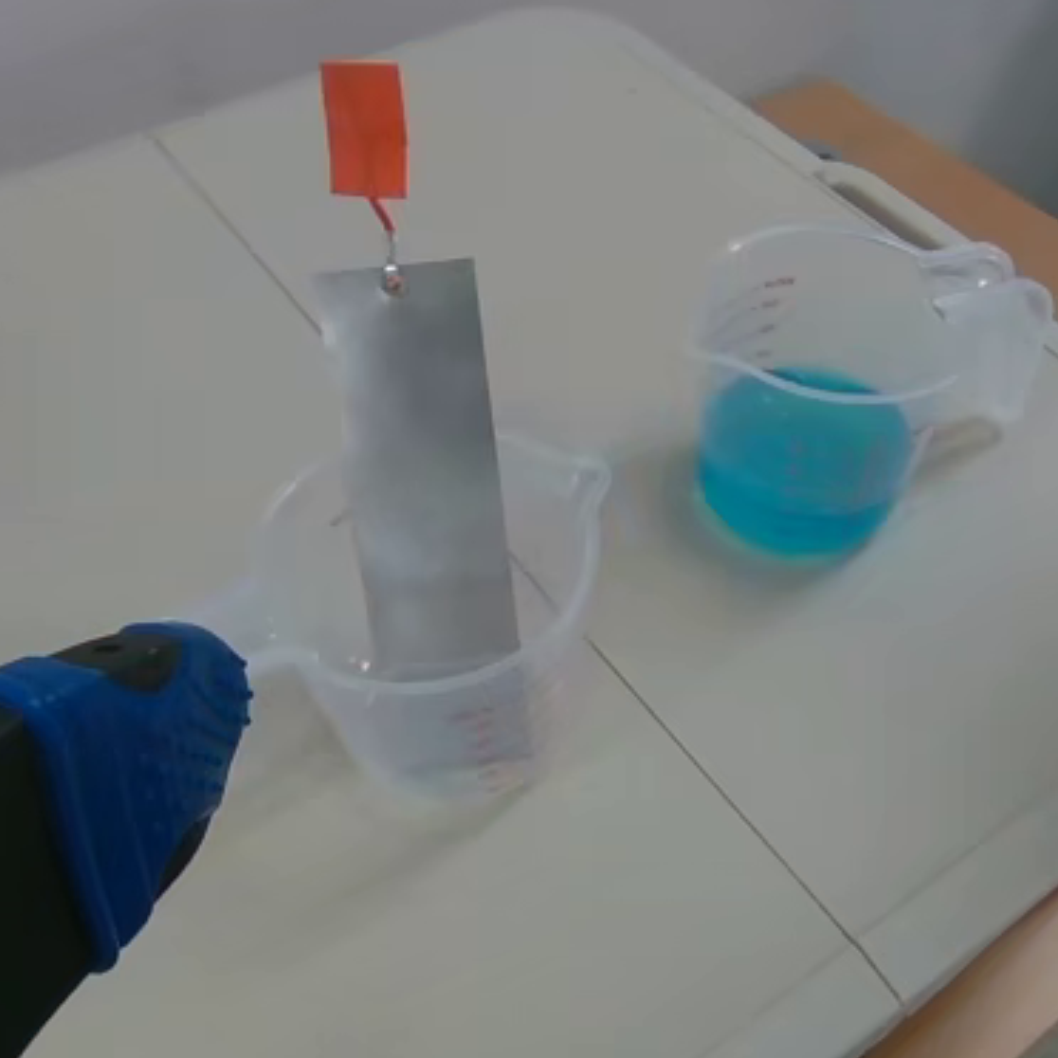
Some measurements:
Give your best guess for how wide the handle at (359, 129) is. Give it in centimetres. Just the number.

2.1

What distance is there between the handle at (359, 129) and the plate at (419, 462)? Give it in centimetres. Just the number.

8.8

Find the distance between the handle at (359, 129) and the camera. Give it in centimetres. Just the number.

28.8

